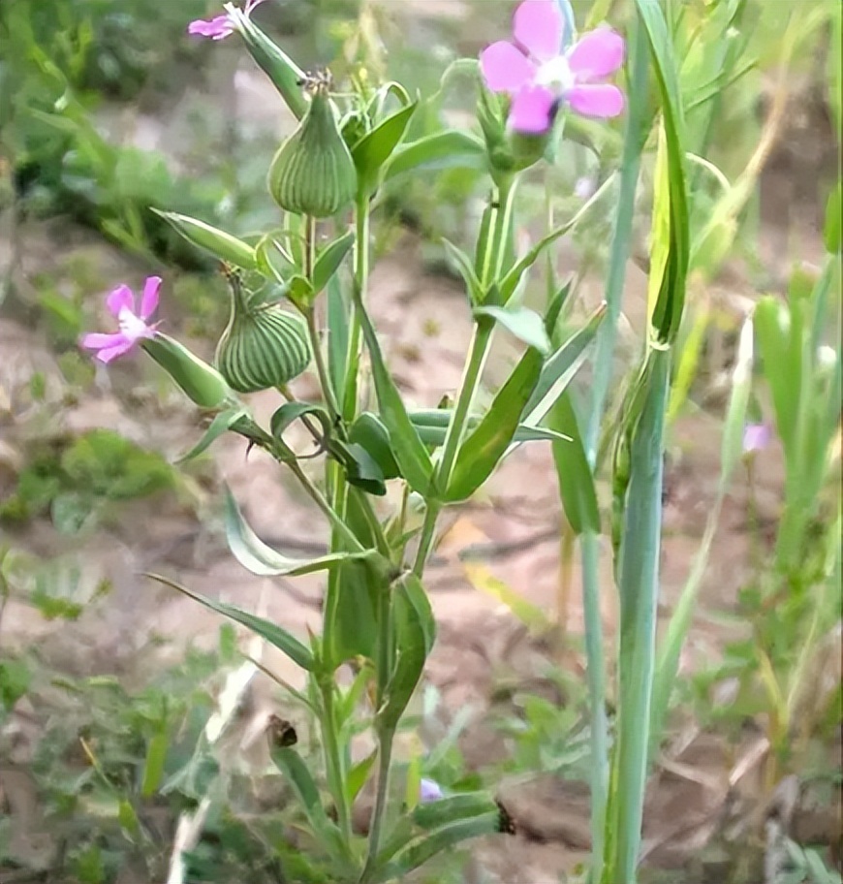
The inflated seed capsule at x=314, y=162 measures 1 cm across.
